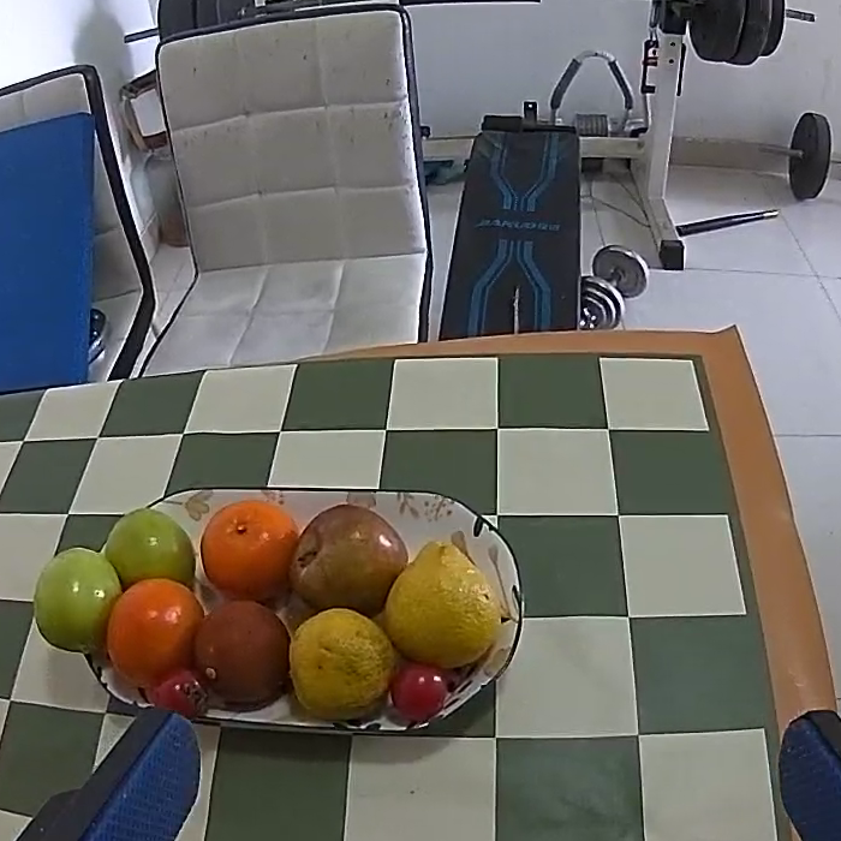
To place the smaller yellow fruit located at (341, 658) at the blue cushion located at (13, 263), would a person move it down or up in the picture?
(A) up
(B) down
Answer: A
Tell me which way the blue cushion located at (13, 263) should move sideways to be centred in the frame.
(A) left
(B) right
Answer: B
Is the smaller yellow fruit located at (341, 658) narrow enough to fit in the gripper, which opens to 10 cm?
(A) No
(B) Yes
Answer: B
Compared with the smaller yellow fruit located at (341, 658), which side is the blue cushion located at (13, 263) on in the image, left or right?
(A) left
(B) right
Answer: A
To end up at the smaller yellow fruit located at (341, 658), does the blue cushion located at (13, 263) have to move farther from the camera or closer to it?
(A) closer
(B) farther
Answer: A
